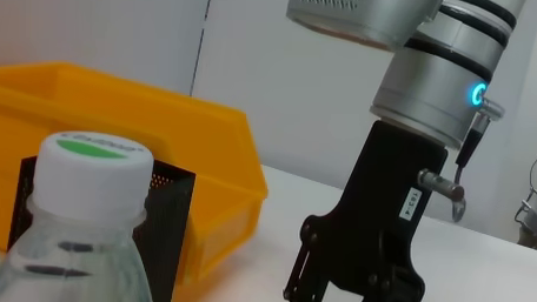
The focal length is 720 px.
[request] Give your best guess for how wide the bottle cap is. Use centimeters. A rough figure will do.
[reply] 3
